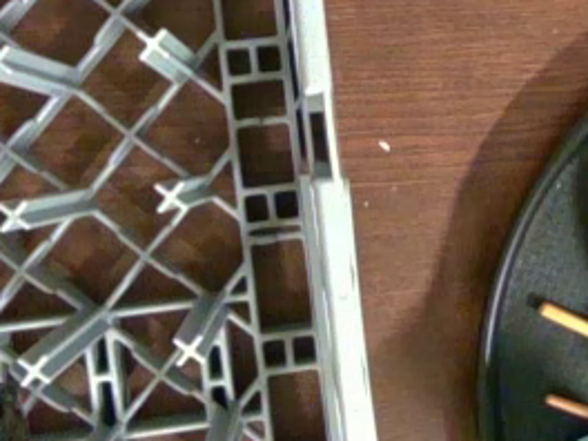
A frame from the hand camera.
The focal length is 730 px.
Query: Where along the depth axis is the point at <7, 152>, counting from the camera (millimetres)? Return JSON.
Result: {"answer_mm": 339}
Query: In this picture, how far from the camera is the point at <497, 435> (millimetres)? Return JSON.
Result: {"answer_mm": 347}
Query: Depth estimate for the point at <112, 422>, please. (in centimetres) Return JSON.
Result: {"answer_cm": 34.9}
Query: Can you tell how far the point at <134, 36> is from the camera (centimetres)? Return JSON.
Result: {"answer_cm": 34.0}
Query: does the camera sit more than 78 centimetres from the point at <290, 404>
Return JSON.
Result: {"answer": false}
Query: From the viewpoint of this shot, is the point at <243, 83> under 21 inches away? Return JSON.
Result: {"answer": true}
